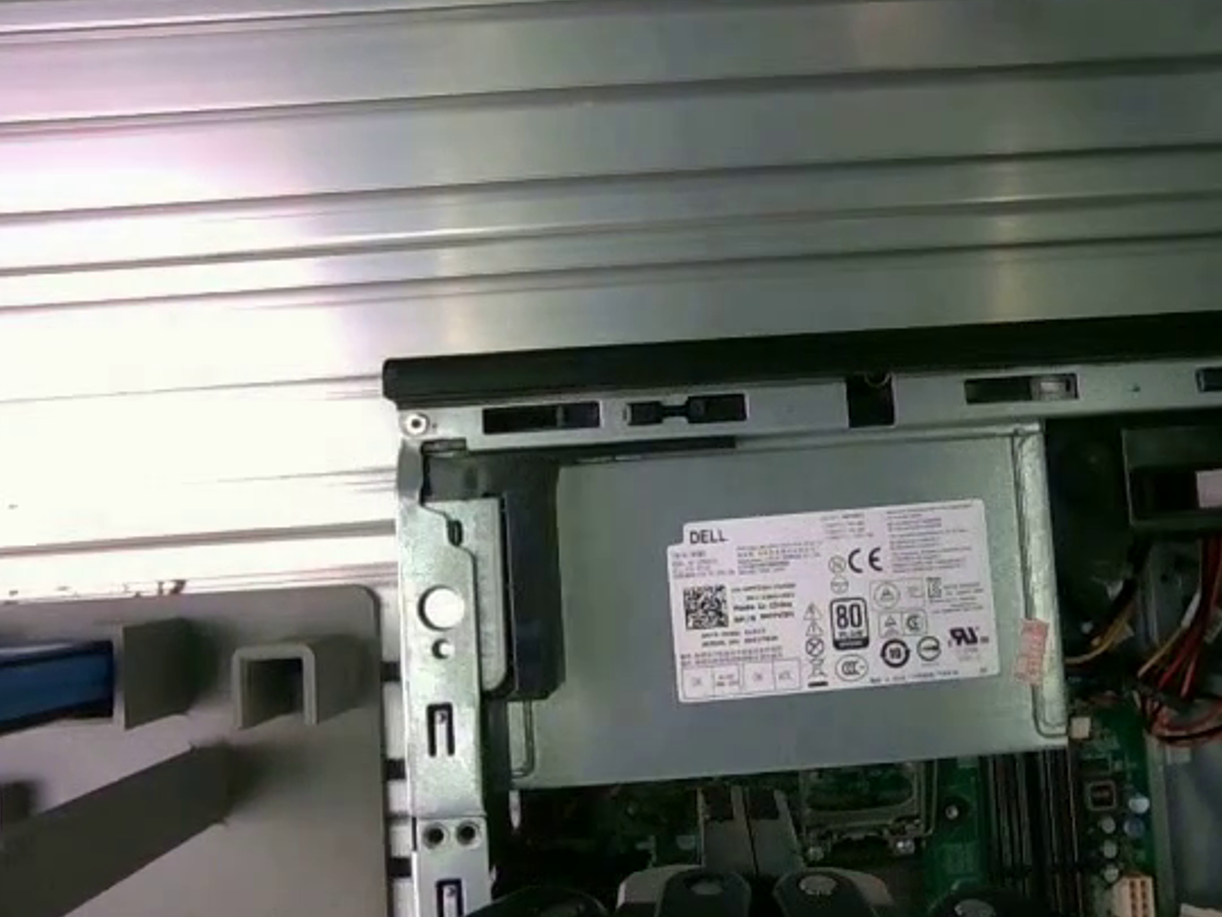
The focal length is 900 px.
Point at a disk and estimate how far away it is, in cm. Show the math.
Location: (35, 682)
Edge pixels: (35, 647), (41, 726)
Size in the image = sqrt((41 - 35)^2 + (726 - 647)^2) = 79 px
Physical size ≈ 2.6 cm
Depth = focal length * physical size / size in the image = 900 * 2.6 / 79 = 29.6 cm
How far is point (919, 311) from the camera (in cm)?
38.1
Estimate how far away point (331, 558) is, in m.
0.369
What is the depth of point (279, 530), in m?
0.370
